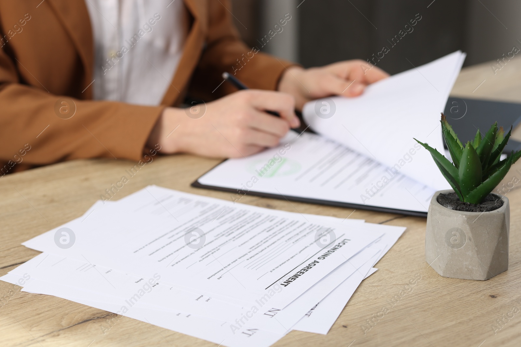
Input: How far apart, point to point, are the stack of white paper near column 394, row 118 and the gray concrete pot near column 467, row 241? I need it in cm. Return JSON.
Output: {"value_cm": 27.1}
Input: To pick up the gray concrete pot near column 467, row 241, how wide is it across? I need it in cm. Return JSON.
Output: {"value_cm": 7.0}
Input: distance camera the gray concrete pot near column 467, row 241
I need it in cm. Return JSON.
Output: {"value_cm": 57.2}
Input: Report the depth value at the stack of white paper near column 394, row 118. I need it in cm. Return JSON.
Output: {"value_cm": 81.3}
